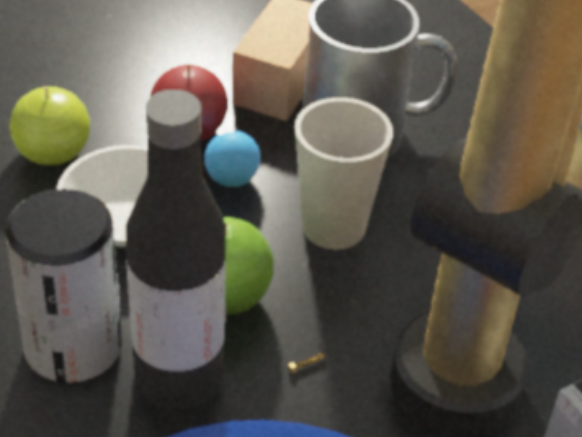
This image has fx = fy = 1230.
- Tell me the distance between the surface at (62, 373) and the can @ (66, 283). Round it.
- Roughly 9 cm in a straight line.
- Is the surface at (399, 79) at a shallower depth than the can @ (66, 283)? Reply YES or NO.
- NO.
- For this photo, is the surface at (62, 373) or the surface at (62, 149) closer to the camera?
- Pretty sure it's the surface at (62, 373).
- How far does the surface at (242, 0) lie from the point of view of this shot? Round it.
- Looks like 114 cm.
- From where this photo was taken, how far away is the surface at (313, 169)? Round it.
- Depth: 86 cm.
